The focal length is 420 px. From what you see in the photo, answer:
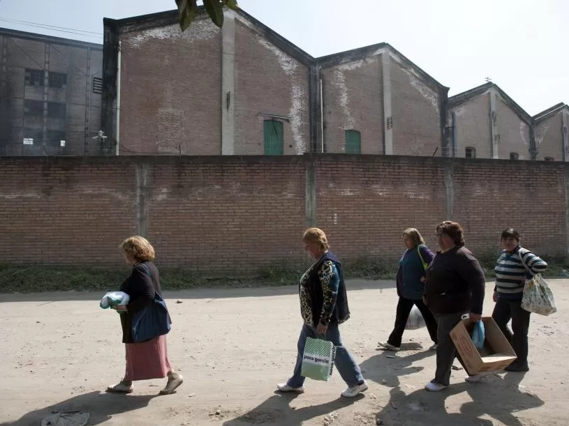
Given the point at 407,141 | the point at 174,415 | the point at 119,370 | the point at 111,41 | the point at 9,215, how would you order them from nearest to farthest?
1. the point at 174,415
2. the point at 119,370
3. the point at 9,215
4. the point at 111,41
5. the point at 407,141

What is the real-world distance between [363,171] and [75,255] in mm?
7982

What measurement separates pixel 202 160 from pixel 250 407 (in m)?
8.20

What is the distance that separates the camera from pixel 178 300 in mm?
8404

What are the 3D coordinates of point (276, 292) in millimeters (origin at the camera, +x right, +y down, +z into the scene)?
(-194, 1823, 9517)

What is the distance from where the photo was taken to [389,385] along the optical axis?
422 centimetres

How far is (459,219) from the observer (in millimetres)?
12273

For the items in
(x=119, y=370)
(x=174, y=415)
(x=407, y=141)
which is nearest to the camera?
(x=174, y=415)

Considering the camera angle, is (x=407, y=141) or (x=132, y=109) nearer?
(x=132, y=109)

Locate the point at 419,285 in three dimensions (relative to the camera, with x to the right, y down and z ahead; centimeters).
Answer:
(167, 90, 519)

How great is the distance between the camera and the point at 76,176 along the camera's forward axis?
1079cm

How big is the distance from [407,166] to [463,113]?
49.5ft

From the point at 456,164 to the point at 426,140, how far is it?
1158cm

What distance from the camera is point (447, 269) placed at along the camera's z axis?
3.92 m

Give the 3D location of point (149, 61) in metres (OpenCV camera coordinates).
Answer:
(-5.97, -6.67, 18.16)

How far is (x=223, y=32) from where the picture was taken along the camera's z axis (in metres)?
19.2

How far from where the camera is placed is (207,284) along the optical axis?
10302mm

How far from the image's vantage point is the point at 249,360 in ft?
16.1

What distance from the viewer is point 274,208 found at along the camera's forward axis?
36.5 ft

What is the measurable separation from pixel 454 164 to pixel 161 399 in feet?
36.2

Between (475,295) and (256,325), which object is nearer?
(475,295)

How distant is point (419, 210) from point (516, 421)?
893 cm

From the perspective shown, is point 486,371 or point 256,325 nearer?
point 486,371
